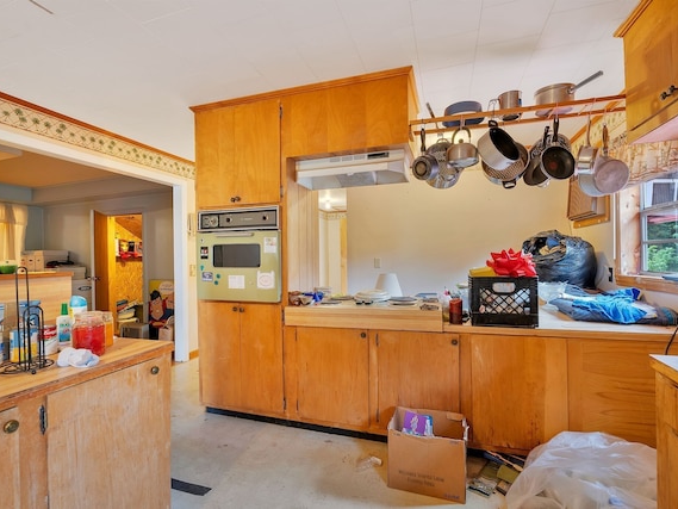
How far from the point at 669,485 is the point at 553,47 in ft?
7.16

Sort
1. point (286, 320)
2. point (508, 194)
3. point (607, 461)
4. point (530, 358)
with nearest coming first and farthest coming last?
1. point (607, 461)
2. point (530, 358)
3. point (286, 320)
4. point (508, 194)

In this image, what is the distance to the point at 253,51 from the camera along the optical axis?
1941 mm

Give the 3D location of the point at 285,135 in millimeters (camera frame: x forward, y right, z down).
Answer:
(2406, -398, -882)

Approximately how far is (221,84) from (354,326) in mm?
1940

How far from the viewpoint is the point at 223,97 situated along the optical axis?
8.16 feet

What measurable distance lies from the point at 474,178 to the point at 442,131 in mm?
1759

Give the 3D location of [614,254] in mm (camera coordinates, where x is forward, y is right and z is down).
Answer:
(2633, 2182, 0)

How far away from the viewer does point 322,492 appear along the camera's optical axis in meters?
1.74

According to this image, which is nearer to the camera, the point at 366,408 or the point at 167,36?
the point at 167,36

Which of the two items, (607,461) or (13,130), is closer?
(607,461)

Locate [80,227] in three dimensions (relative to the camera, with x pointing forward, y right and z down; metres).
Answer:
(5.23, -4.22, -0.45)

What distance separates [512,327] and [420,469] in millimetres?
951

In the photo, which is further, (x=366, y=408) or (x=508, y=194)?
(x=508, y=194)

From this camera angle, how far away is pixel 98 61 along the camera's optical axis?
2005 mm

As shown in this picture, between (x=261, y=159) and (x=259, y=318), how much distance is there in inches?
47.6

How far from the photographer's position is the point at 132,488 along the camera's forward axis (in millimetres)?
1308

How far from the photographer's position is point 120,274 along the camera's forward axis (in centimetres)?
554

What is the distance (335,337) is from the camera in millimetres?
2262

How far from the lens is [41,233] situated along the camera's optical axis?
5505 millimetres

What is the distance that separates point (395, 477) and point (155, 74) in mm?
2888

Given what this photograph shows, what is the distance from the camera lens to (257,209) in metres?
2.44

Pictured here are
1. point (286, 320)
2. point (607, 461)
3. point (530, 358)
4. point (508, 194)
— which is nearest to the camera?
point (607, 461)
